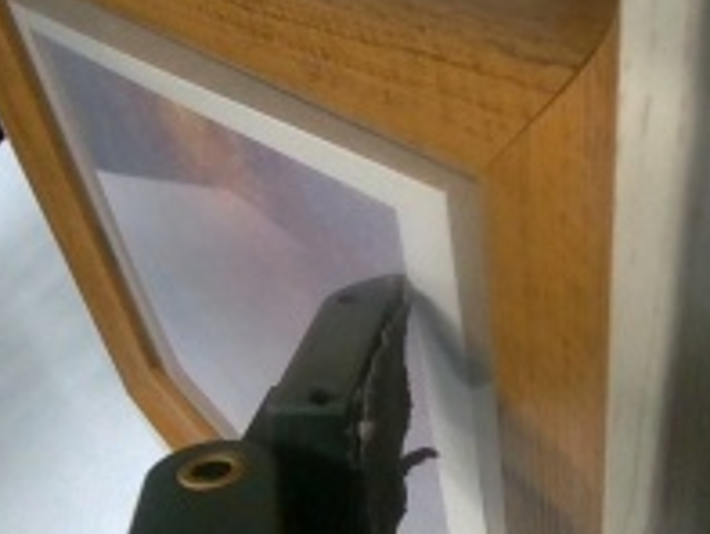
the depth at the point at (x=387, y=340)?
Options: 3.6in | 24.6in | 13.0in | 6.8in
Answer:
3.6in
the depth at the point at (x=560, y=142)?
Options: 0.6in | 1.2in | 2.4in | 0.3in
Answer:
2.4in
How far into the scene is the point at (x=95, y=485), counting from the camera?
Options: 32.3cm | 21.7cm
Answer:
32.3cm
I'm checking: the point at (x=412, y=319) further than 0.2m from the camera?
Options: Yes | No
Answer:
No
